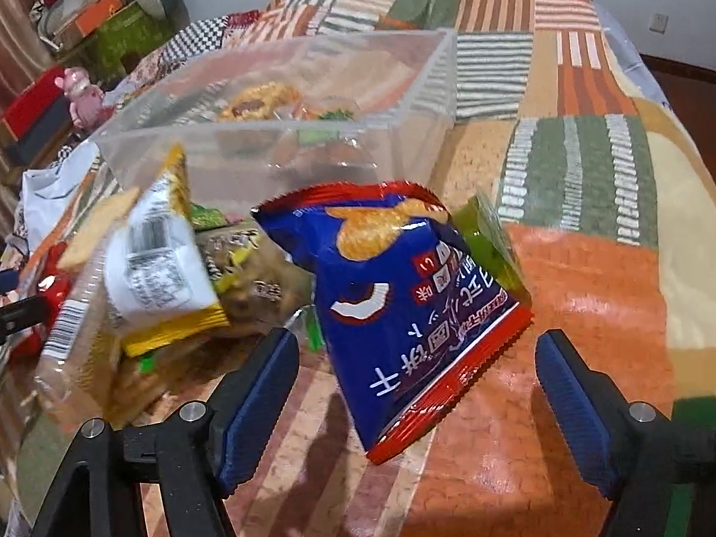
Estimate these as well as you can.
**If the image were mistakenly rotated a full 360 degrees, which side of centre would the yellow-and-silver pouch land on, left or right?**
Left

**Is the yellow-and-silver pouch's pixel x-coordinate less than half the image width?**
Yes

